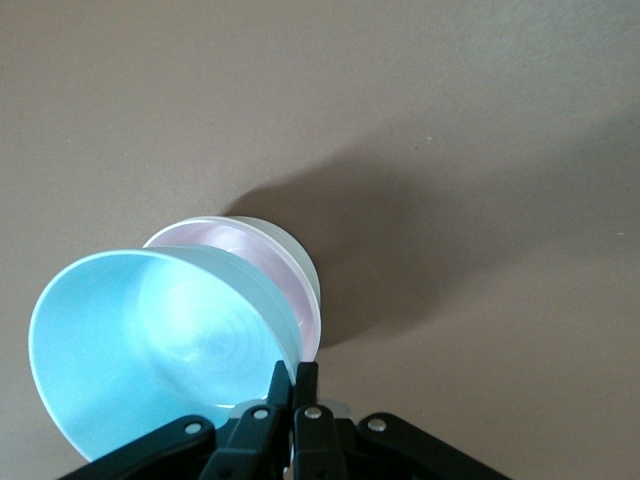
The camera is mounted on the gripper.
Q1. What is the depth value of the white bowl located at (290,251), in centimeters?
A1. 23.3 cm

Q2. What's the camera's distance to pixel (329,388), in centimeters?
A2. 28.1 cm

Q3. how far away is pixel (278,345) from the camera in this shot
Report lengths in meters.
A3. 0.145 m

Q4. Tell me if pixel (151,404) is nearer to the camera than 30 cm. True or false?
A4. true

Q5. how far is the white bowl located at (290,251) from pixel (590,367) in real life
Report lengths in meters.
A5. 0.197 m

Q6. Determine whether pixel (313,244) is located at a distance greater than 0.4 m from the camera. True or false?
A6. false

